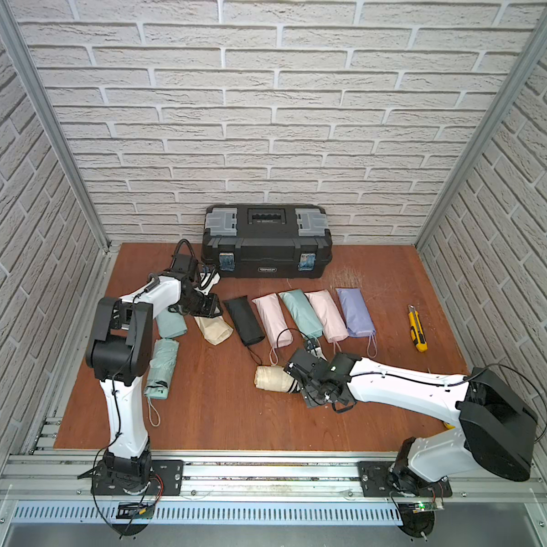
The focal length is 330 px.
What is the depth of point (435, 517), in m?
0.72
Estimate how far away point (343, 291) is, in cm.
106.3
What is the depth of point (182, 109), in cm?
89.5
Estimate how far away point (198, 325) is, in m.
1.00
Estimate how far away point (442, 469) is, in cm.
58.0
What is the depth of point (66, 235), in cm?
101.3
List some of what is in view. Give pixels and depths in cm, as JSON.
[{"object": "mint green folded umbrella", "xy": [165, 351], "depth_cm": 91.0}, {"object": "black plastic toolbox", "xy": [238, 241], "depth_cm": 99.9}, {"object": "yellow utility knife", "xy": [417, 333], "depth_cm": 98.1}, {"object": "black sleeved umbrella", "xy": [241, 312], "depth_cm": 101.6}, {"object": "aluminium mounting rail", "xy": [219, 491], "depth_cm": 74.4}, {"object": "lavender sleeved umbrella", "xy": [358, 322], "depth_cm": 99.4}]
